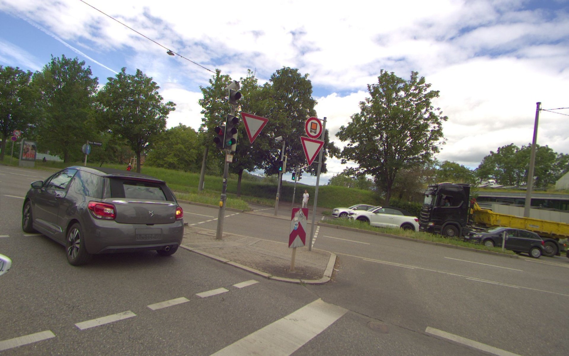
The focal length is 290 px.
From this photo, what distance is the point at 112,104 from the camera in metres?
25.1

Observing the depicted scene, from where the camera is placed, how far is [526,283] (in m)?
9.43

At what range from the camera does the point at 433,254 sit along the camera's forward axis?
12053mm

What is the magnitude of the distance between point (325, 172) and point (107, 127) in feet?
66.4

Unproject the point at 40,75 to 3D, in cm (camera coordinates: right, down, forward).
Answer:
(-2839, -1233, 3387)

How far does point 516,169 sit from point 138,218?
217 feet

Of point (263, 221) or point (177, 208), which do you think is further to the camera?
point (263, 221)

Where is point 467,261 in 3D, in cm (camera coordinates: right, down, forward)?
(724, 291, 1167)

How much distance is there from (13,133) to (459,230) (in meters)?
39.6

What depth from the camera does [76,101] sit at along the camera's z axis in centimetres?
3594

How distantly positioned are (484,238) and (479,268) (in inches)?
295

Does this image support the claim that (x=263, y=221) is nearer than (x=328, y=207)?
Yes

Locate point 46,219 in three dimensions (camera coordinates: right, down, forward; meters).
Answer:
(-4.17, 0.56, 5.09)

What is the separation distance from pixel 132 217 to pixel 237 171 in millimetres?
21166

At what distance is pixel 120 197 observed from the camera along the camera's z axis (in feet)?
14.3

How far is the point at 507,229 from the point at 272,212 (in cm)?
1390

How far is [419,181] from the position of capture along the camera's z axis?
30.2 meters

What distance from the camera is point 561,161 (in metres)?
54.4

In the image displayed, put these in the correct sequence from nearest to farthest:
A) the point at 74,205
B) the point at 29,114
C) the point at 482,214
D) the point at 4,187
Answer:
the point at 74,205 → the point at 4,187 → the point at 482,214 → the point at 29,114

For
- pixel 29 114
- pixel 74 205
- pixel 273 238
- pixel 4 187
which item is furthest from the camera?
pixel 29 114

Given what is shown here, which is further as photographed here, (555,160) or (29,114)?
(555,160)

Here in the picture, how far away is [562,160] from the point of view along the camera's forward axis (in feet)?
177

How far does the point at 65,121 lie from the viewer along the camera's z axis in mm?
35427
